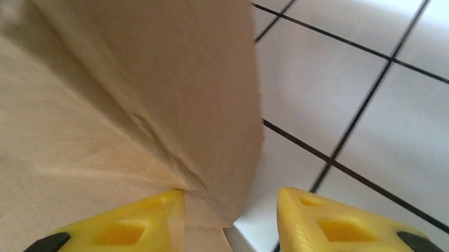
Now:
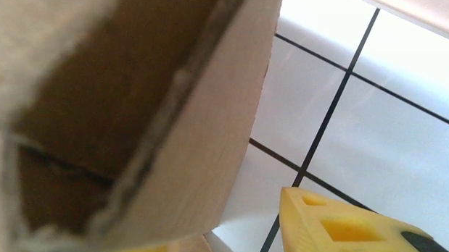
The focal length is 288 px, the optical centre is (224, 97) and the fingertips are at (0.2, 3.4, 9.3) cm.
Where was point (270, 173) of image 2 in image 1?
[296, 163]
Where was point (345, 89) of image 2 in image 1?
[388, 76]
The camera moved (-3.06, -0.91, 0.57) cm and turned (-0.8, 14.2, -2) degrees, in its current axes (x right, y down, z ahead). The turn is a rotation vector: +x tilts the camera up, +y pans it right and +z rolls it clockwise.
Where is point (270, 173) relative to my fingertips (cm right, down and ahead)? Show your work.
In image 1: (296, 163)
Lens distortion: small
Corrected for the turn = (296, 163) rotated by (0.8, -14.2, 2) degrees = (221, 158)
Parallax in x = 221 - 270 = -49 px
Pixels from centre = 221 - 224 = -3 px
Depth = (focal length * move right - pixels from centre * move ahead) / parallax = (288 * (-3.06) - (-3) * 0.57) / (-49) = (-881.28 - (-1.71)) / (-49) = -879.57 / (-49) = 18.0 cm
Right of the camera = (x - centre x) * depth / focal length = (270 - 224) * 18.0 / 288 = 2.9 cm
Down from the camera = (y - centre y) * depth / focal length = (173 - 97) * 18.0 / 288 = 4.8 cm
Offset = (right, down, depth) - fingertips = (2.9, 4.8, 18.0) - (0.2, 3.4, 9.3) = (2.7, 1.4, 8.7) cm
Is that point where the fingertips would close? no
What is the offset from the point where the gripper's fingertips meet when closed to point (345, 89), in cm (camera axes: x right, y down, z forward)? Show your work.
In image 1: (388, 76)
Lens distortion: small
Corrected for the turn = (388, 76) rotated by (0.8, -14.2, 2) degrees = (304, 78)
Parallax in x = 304 - 345 = -41 px
Pixels from centre = 304 - 224 = 80 px
Depth = (focal length * move right - pixels from centre * move ahead) / parallax = (288 * (-3.06) - 80 * 0.57) / (-41) = (-881.28 - 45.6) / (-41) = -926.88 / (-41) = 22.6 cm
Right of the camera = (x - centre x) * depth / focal length = (345 - 224) * 22.6 / 288 = 9.5 cm
Down from the camera = (y - centre y) * depth / focal length = (89 - 97) * 22.6 / 288 = -0.6 cm
Offset = (right, down, depth) - fingertips = (9.5, -0.6, 22.6) - (0.2, 3.4, 9.3) = (9.3, -4.0, 13.3) cm
Is that point where the fingertips would close? no
